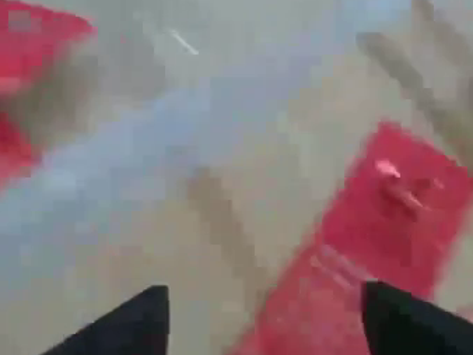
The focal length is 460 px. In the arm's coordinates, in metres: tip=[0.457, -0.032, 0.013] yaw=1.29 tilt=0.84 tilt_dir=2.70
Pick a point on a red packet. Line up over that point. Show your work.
Red packet: at (344, 276)
Spot straight below the gripper: (254, 331)
Offset right in the picture ≈ 0.030 m
Offset up in the picture ≈ 0.019 m
Picture right, in the arm's axes = (cos(yaw), sin(yaw)) = (cos(1.29), sin(1.29)) = (0.277, 0.961)
Picture up, in the arm's axes = (-sin(yaw), cos(yaw)) = (-0.961, 0.277)
Move = offset right * picture right + offset up * picture up = 0.030 * (0.277, 0.961) + 0.019 * (-0.961, 0.277) = (-0.010, 0.034) m
Goal = tip + move = (0.457, -0.032) + (-0.010, 0.034) = (0.447, 0.002) m
Distance to move = sqrt((-0.010)^2 + 0.034^2) = 0.035 m
Lined up to begin with (within 0.02 m)? 0.035 >= 0.02, so no
